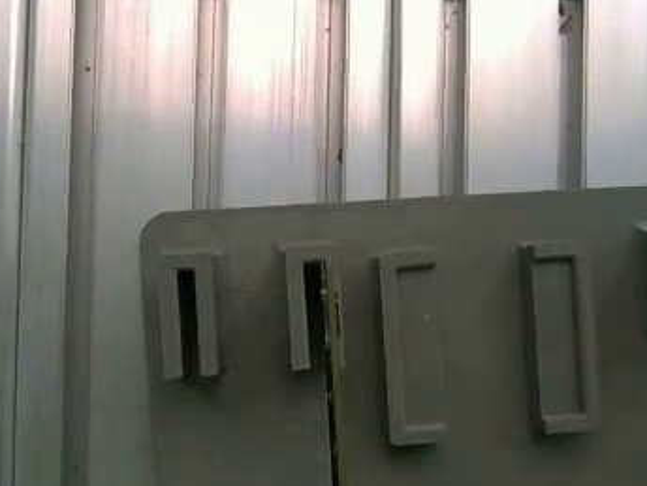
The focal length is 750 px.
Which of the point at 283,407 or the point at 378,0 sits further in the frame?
the point at 378,0

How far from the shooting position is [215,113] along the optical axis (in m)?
0.247

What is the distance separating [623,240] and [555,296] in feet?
0.104

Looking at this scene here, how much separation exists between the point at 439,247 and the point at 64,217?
0.120 metres

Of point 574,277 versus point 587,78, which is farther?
point 587,78

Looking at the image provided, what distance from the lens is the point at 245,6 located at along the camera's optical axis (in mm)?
247

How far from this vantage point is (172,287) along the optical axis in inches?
8.57

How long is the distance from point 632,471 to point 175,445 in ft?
0.478

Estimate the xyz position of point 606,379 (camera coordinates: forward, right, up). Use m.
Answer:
(0.239, 0.090, -0.044)

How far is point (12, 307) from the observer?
0.234 m

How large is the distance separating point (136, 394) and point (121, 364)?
0.035 ft

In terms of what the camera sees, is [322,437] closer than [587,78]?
Yes

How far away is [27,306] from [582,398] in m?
0.176

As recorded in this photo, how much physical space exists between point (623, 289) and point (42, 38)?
0.204 meters

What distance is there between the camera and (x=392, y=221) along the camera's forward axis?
238 mm

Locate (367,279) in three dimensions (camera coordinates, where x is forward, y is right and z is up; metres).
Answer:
(0.233, 0.014, -0.012)

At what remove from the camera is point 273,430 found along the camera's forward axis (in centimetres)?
23.0

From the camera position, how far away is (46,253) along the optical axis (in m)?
0.236

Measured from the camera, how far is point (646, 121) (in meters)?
0.254

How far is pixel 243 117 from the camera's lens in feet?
0.801

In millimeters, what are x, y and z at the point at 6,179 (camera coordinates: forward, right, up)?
(237, -102, 20)
